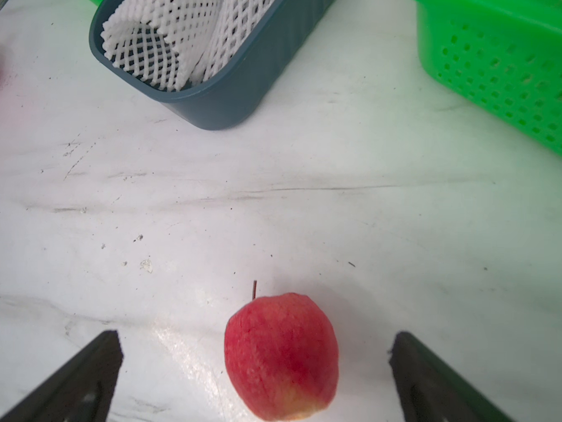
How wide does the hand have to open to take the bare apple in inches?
Approximately 2.2 inches.

